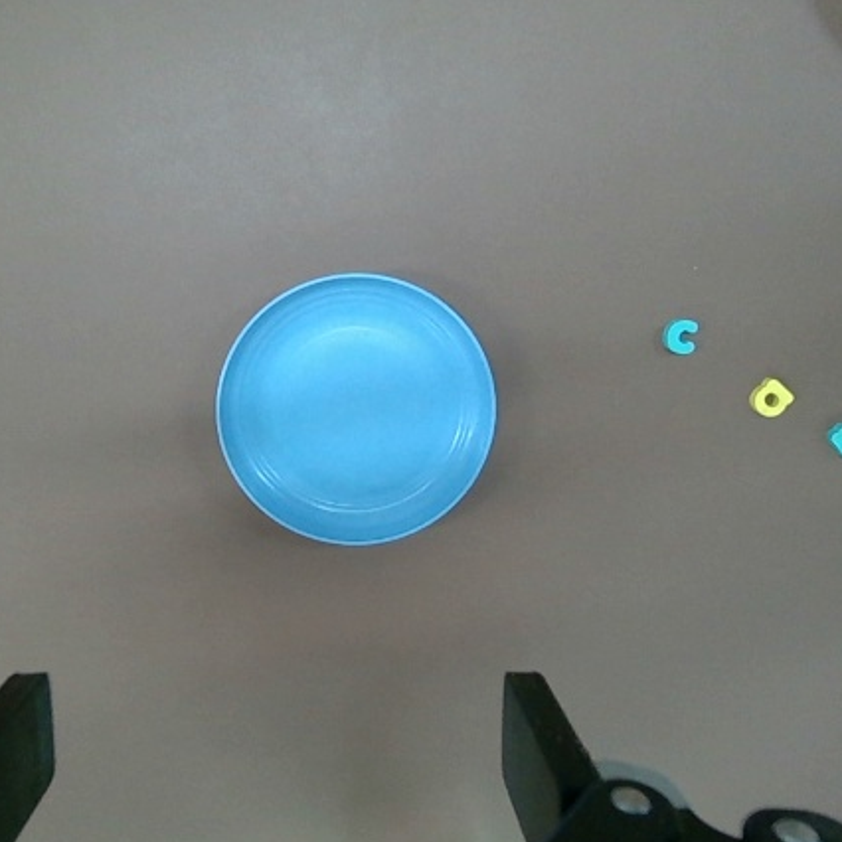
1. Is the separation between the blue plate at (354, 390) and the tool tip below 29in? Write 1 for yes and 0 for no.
1
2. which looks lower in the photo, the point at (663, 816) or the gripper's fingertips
the point at (663, 816)
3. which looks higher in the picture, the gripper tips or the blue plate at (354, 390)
the blue plate at (354, 390)
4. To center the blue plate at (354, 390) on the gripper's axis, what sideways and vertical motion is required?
right: 1.1in / up: 1.4in
